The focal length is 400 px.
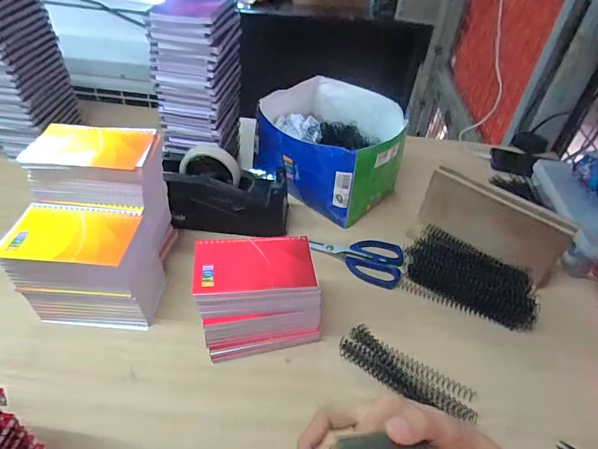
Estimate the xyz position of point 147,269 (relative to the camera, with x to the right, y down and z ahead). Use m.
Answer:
(-0.189, 0.056, 0.500)

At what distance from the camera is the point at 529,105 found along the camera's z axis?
949mm

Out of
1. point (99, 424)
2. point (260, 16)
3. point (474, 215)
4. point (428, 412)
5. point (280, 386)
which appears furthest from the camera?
point (260, 16)

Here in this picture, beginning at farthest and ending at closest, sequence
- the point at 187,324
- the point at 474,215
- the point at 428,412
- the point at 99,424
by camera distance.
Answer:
the point at 474,215, the point at 187,324, the point at 99,424, the point at 428,412

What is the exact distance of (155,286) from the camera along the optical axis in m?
0.524

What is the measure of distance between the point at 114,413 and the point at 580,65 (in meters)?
0.989

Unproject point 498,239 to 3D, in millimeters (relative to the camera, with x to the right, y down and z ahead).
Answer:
(282, 22, 566)

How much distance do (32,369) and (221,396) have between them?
0.650ft

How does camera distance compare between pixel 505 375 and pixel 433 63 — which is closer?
pixel 505 375

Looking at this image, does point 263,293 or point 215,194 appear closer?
point 263,293

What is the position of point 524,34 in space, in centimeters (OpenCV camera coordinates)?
(58.1, -48.9, 103.3)

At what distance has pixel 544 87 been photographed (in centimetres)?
89.3

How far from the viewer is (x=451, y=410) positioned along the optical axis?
16.88 inches

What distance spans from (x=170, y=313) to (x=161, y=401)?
11.7cm

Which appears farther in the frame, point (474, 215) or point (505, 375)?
point (474, 215)

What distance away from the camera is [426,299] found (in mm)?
559

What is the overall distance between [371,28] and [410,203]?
1.778m

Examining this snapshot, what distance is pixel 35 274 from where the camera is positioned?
43.3cm

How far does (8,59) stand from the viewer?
24.17 inches

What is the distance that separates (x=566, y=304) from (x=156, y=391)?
1.756ft

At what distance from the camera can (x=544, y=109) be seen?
88.5 centimetres

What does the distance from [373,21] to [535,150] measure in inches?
63.07

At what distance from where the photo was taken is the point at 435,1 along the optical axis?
1999mm
